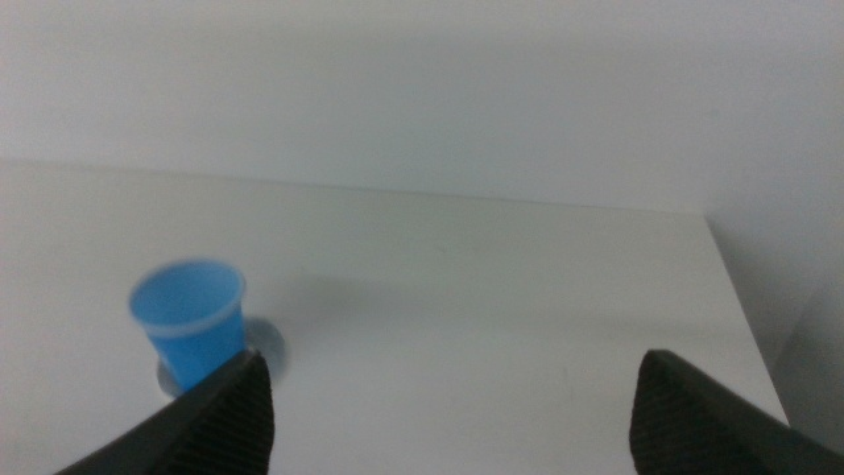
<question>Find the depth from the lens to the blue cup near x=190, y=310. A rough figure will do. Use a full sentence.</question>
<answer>The distance between the lens and the blue cup near x=190, y=310 is 41cm.</answer>
